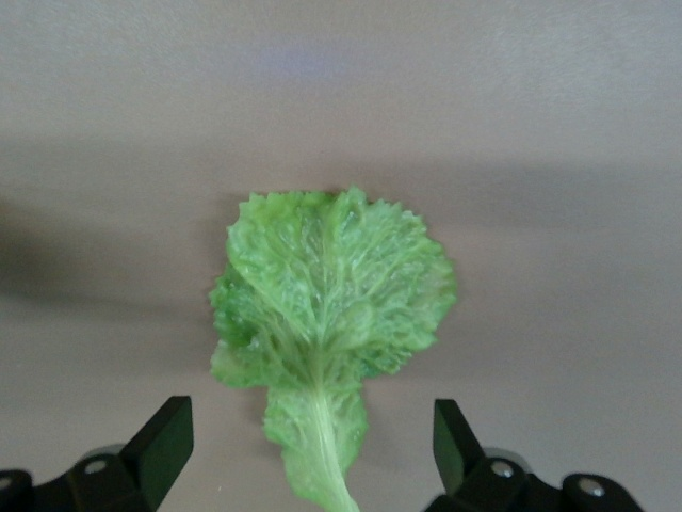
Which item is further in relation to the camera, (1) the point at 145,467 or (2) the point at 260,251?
(2) the point at 260,251

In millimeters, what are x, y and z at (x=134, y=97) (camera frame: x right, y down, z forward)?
(-89, -68, 173)

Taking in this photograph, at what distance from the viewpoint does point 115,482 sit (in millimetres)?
99

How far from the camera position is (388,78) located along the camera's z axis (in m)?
0.177

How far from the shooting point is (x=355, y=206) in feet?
0.606

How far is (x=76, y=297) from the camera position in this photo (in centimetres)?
20.3

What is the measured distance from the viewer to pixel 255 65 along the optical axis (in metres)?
0.172

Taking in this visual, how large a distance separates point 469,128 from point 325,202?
0.073 metres

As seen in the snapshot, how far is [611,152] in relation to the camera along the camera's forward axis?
0.194m

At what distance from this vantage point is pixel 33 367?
0.216 m

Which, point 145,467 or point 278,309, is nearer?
point 145,467

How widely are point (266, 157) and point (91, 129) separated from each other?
2.99 inches

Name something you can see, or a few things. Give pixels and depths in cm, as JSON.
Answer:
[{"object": "lettuce leaf", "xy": [327, 319], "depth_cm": 19.1}]

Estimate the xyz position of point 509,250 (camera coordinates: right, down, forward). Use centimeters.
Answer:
(8.4, -0.4, 20.9)

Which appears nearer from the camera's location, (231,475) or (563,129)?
(563,129)

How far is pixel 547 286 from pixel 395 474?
0.148 m

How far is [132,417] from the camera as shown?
23.2 centimetres

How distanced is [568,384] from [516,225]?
0.109 metres
